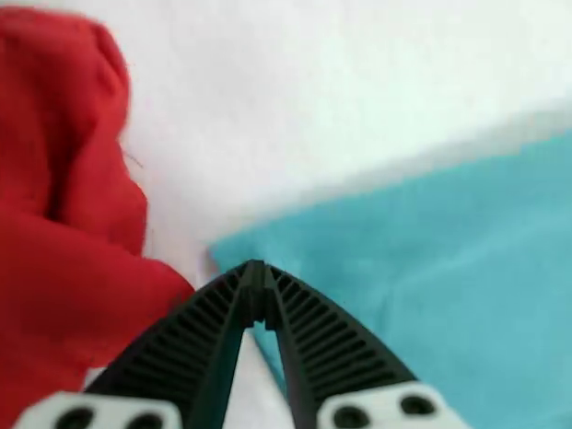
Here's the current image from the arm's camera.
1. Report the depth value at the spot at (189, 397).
around 0.079 meters
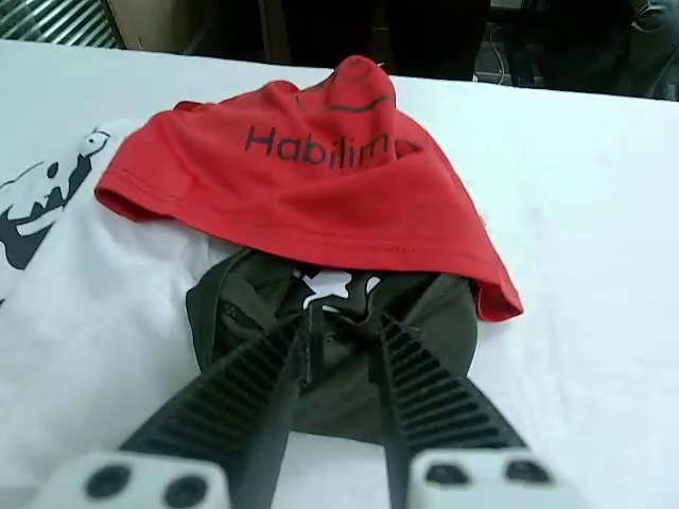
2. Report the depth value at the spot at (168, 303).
around 0.304 meters
